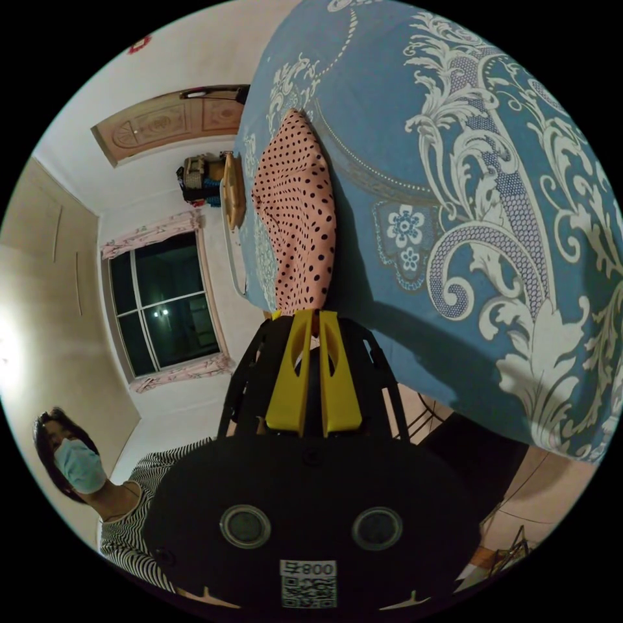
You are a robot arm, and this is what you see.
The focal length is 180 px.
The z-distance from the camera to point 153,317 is 3.0 m.
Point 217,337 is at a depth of 3.6 m.
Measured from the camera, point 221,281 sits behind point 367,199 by 3.1 m.
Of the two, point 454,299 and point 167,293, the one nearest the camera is point 454,299.
